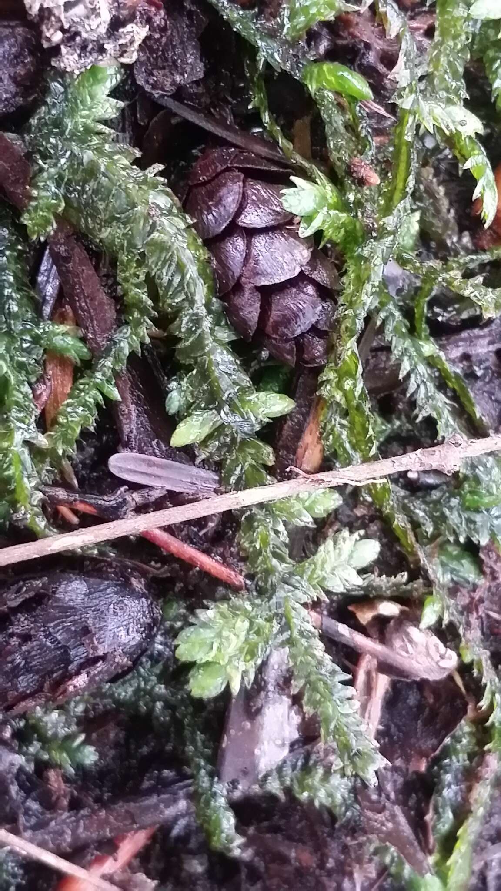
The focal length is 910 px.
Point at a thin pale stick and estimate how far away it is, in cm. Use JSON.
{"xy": [389, 653], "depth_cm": 7.6}
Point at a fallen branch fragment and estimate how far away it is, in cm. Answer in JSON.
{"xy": [183, 552], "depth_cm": 7.3}
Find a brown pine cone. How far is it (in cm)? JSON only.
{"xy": [261, 256], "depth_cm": 7.0}
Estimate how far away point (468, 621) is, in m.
0.08
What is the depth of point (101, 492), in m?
0.07
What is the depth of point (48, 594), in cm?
6.9
